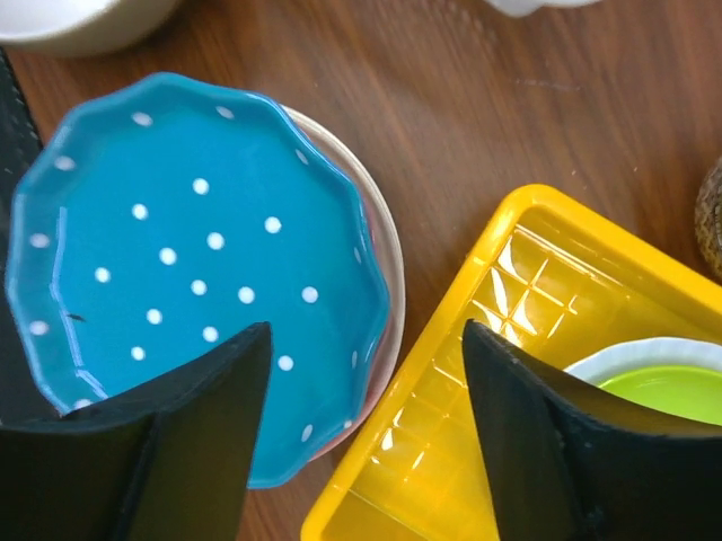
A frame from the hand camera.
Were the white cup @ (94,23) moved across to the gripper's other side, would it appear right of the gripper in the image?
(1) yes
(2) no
1
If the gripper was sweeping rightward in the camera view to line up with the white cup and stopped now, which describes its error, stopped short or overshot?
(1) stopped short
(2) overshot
2
